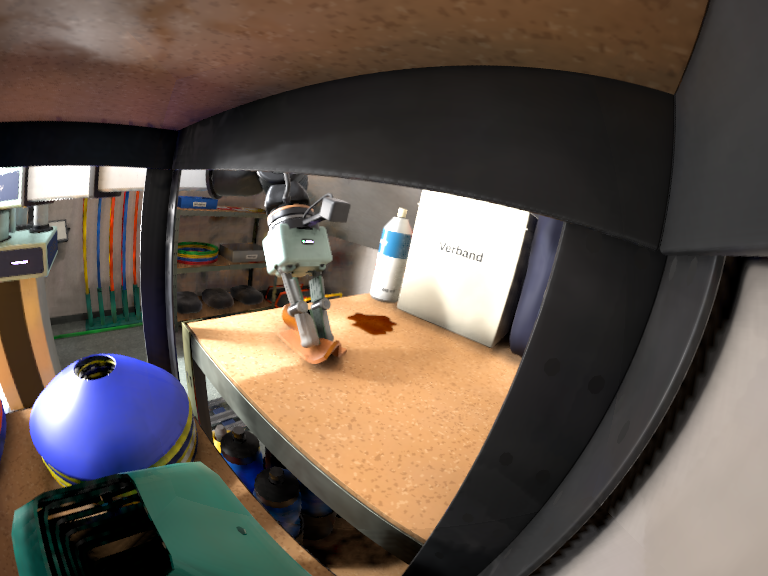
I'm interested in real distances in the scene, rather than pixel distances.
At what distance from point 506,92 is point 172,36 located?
0.391ft

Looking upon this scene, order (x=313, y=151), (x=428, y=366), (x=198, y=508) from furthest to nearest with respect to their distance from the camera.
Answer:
(x=428, y=366)
(x=313, y=151)
(x=198, y=508)

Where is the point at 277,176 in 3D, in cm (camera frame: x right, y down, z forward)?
(-13.7, -14.4, 36.3)

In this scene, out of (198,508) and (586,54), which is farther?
(198,508)

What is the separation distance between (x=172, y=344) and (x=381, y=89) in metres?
0.372

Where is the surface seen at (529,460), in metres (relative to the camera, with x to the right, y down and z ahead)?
(0.049, 0.058, 0.085)

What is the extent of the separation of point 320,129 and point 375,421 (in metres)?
0.241

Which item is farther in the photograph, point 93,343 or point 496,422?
point 93,343

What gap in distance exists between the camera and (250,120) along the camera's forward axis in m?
0.160

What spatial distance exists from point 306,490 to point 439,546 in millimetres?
366

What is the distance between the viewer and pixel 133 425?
181 millimetres

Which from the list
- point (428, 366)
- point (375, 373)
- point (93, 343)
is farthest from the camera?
point (93, 343)

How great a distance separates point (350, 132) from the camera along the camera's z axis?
11.3 cm

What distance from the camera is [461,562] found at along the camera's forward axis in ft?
0.335

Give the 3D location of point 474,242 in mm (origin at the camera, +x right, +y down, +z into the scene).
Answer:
(148, -74, 485)

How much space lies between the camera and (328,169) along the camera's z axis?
122 mm

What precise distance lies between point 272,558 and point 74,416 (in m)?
0.220

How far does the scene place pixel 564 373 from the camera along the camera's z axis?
0.078 metres

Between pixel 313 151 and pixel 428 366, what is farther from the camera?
pixel 428 366

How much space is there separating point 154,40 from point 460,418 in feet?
1.180

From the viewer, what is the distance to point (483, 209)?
0.469m

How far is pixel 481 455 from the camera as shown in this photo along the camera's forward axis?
0.313 ft

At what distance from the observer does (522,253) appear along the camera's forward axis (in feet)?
1.478
